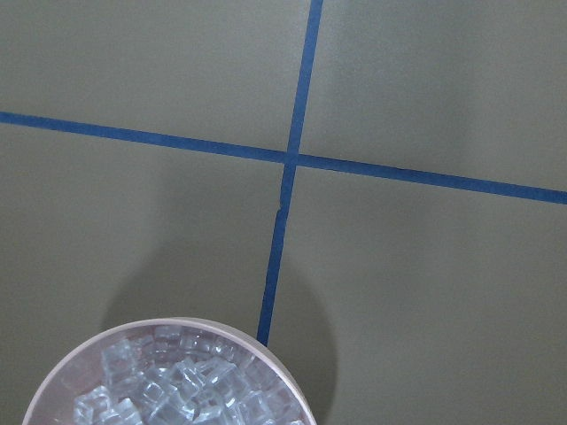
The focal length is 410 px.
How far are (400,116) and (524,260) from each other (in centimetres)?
15.4

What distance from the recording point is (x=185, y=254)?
0.354 m

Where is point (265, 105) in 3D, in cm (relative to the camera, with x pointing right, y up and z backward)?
(-1.7, 9.0, -35.1)

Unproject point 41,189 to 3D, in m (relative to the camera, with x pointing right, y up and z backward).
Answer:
(-0.218, 0.020, -0.366)

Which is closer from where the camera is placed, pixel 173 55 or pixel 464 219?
pixel 464 219

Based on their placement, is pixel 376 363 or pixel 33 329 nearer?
pixel 376 363

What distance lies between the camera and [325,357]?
1.121 feet

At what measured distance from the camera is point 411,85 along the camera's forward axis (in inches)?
13.44

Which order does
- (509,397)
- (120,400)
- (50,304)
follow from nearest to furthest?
1. (120,400)
2. (509,397)
3. (50,304)

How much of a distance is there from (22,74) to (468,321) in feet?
1.456

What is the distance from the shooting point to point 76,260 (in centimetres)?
36.2

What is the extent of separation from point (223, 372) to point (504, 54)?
0.333 meters

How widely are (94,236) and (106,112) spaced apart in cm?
11.0

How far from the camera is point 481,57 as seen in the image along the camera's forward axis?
13.28 inches

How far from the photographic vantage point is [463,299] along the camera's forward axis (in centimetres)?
33.4

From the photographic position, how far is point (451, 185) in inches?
13.27

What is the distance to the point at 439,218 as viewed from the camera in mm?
337

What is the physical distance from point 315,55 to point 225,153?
114 millimetres

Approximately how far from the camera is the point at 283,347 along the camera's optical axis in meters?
0.345

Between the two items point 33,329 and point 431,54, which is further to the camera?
point 33,329

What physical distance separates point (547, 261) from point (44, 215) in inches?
16.90

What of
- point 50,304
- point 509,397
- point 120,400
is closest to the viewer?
point 120,400

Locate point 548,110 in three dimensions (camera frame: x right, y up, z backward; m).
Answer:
(0.215, 0.082, -0.332)
